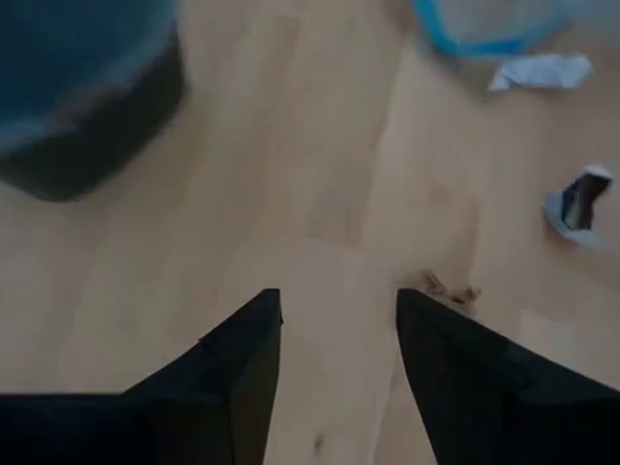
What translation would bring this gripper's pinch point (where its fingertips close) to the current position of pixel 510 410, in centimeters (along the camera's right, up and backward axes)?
(2.0, -0.5, 5.0)

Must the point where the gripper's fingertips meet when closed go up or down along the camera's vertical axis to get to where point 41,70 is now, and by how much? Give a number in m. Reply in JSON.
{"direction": "up", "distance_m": 0.084}

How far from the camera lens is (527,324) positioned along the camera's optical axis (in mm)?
304

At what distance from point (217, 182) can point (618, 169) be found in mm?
326

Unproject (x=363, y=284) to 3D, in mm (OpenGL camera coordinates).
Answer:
(38, -37, -295)

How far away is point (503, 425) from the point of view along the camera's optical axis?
0.061 metres

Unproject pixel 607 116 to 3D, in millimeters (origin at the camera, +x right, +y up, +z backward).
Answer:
(256, 99, -359)

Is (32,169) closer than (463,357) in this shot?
No

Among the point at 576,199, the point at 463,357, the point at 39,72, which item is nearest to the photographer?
the point at 463,357

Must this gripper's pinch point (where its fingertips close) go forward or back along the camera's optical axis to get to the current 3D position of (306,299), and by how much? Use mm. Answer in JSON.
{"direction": "forward", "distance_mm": 179}

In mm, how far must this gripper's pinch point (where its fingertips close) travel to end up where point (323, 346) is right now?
181

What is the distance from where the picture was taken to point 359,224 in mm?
306

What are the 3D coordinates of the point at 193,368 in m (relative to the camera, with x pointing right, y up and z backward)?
(-0.018, -0.021, -0.065)

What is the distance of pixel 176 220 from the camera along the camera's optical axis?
290 millimetres

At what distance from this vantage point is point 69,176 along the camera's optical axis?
0.857ft

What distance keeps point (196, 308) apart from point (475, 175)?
0.762 feet

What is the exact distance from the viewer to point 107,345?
0.265 m

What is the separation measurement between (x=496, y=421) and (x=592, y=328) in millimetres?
309

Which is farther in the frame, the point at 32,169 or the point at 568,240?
the point at 568,240

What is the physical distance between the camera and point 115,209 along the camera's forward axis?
0.286 metres

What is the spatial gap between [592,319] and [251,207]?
10.49 inches

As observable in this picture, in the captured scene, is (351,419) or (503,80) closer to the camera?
(351,419)

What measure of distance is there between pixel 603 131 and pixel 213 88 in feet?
1.069

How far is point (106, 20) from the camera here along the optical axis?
0.534ft

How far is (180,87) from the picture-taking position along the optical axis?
0.300 metres

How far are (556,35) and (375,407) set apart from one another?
0.351m

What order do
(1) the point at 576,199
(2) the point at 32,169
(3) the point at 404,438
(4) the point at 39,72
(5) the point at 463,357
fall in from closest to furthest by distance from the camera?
(5) the point at 463,357
(4) the point at 39,72
(2) the point at 32,169
(3) the point at 404,438
(1) the point at 576,199
